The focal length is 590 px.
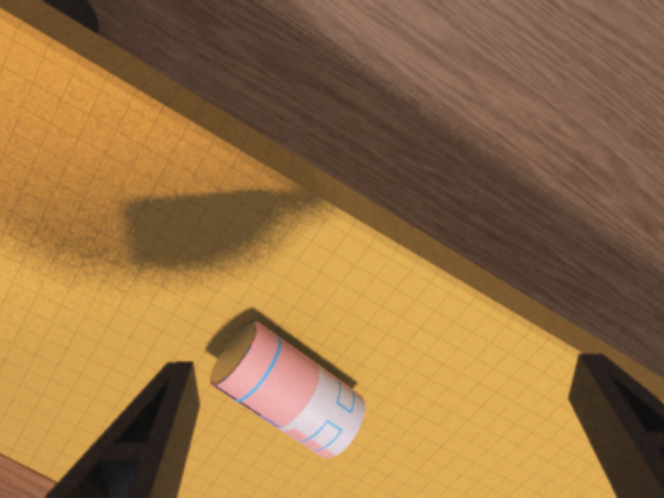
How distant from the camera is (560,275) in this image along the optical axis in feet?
3.31

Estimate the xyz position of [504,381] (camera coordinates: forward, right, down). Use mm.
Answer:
(222, 66, 50)

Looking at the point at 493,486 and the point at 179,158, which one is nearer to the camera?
the point at 179,158

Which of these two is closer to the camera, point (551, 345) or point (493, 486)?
point (551, 345)

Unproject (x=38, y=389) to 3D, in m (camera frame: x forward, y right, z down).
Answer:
(0.224, -0.111, 0.053)

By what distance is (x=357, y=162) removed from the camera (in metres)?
0.91

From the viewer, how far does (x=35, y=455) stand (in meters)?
0.24

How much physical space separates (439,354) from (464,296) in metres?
0.03

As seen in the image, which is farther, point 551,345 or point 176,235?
point 551,345

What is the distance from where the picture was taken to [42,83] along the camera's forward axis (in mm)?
171

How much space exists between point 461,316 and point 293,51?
27.77 inches

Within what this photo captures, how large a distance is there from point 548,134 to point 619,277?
0.30 m

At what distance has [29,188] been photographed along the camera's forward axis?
0.19 meters

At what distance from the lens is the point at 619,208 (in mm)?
949

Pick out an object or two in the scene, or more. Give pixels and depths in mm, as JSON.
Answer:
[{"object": "battery", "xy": [288, 390], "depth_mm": 194}]

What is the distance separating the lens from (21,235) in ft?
0.64

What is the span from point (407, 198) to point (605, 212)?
1.073 ft

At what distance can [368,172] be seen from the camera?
3.022 feet
